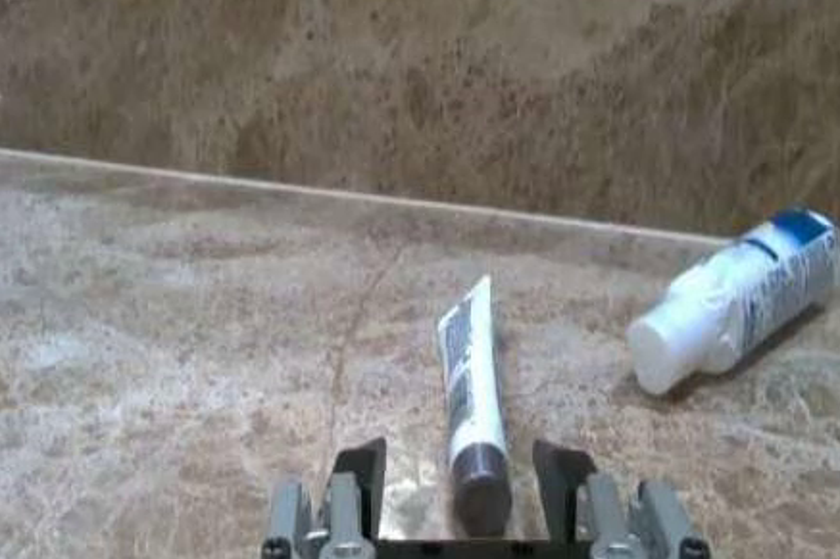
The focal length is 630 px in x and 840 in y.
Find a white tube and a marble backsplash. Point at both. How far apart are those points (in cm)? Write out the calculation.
White tube: at (471, 381), depth ≈ 25.4 cm
Marble backsplash: at (385, 45), depth ≈ 40.6 cm
Gap across the image ≈ 15.0 cm
Depth gap = 40.6 - 25.4 = 15.2 cm
Total distance = √(gap across the image² + depth gap²) = √(15.0² + 15.2²) = 21.4 cm
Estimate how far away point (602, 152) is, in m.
0.391
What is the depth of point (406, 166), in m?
0.423
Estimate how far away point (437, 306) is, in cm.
33.3
